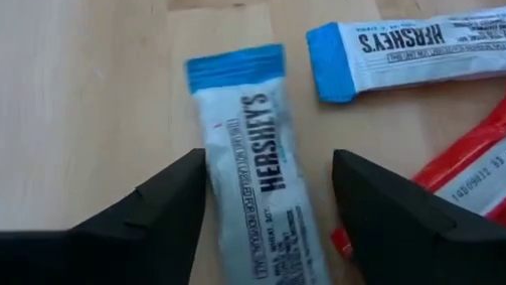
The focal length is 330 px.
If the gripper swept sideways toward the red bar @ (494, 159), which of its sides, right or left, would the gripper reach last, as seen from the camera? Right
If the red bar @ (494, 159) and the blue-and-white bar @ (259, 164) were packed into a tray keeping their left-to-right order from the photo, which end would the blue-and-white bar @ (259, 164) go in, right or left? Left
